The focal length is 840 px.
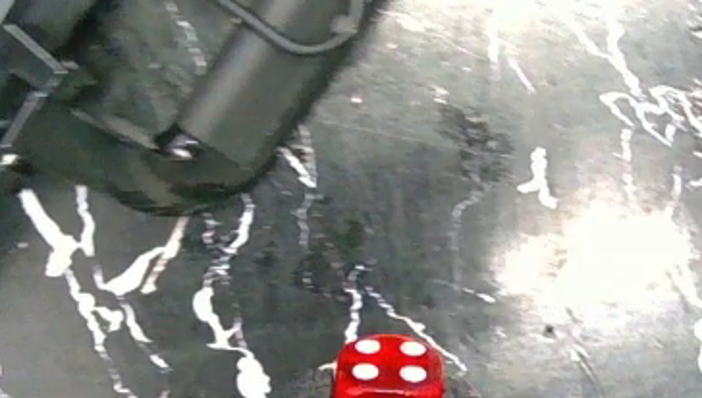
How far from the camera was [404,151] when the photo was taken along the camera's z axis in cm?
23.1

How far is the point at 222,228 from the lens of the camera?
0.786ft

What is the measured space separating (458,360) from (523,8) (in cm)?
9.8

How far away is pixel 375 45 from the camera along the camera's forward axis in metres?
0.23

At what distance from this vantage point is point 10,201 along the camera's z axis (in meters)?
0.24

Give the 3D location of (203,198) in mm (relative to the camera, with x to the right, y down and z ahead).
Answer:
(-38, 0, 222)

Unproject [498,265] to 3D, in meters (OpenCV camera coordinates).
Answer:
(0.042, 0.019, 0.233)

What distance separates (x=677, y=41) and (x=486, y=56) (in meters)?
0.05

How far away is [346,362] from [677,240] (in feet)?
0.42

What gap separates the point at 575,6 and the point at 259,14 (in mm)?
82

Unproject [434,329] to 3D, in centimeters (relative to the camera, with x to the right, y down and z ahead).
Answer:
(2.4, 3.8, 23.8)

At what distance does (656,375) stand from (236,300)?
12.4 centimetres

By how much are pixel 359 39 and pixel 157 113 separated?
5.9 cm

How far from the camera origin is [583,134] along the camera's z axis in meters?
0.23

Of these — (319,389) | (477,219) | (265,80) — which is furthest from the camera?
(477,219)

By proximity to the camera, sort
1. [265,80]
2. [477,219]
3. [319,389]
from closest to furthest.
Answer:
1. [319,389]
2. [265,80]
3. [477,219]

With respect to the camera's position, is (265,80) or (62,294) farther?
(62,294)

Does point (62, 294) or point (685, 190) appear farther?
point (62, 294)

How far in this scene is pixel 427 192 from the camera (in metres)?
0.23

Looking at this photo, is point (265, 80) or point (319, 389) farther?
point (265, 80)

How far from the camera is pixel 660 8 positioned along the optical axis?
219mm

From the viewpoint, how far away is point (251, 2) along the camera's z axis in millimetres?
210

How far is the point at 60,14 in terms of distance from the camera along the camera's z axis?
20.7 cm
